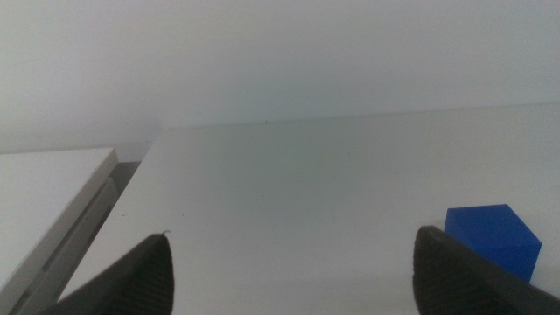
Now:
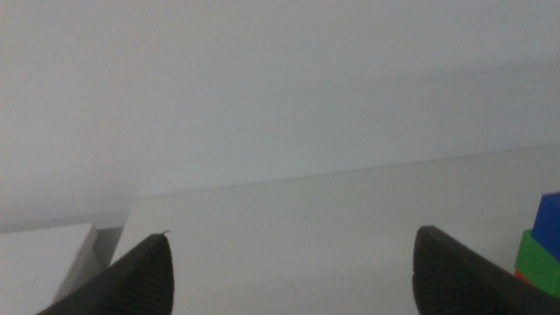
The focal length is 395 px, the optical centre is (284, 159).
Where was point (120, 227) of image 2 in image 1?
[138, 162]
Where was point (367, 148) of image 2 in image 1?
[422, 89]
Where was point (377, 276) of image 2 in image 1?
[433, 215]
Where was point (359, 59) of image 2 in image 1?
out of view
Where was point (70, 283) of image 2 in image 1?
[80, 201]
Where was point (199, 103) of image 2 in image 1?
[235, 20]
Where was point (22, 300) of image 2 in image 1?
[25, 212]
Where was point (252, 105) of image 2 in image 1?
[294, 26]
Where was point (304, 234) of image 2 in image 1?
[343, 169]
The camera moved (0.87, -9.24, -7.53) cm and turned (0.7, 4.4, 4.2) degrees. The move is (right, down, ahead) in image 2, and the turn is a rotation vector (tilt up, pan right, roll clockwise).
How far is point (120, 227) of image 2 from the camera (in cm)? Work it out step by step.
In image 1: (138, 162)
Lens distortion: small
With the camera's turn undone = (138, 162) rotated by (-0.7, -4.4, -4.2) degrees = (103, 179)
Shift in y = 179 − 227 = -48 px
Pixels from centre = 179 − 159 = 20 px
Depth = (focal length × move down − pixels from centre × move ahead) ÷ shift = (395 × (-9.24) − 20 × (-7.53)) ÷ (-48) = (-3649.8 − (-150.6)) ÷ (-48) = -3499.2 ÷ (-48) = 72.9 cm
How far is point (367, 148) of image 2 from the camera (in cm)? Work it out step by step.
In image 1: (422, 89)
Lens distortion: small
With the camera's turn undone = (422, 89) rotated by (-0.7, -4.4, -4.2) degrees = (383, 87)
Shift in y = 87 − 148 = -61 px
Pixels from centre = 87 − 159 = -72 px
Depth = (focal length × move down − pixels from centre × move ahead) ÷ shift = (395 × (-9.24) − (-72) × (-7.53)) ÷ (-61) = (-3649.8 − 542.16) ÷ (-61) = -4191.96 ÷ (-61) = 68.7 cm
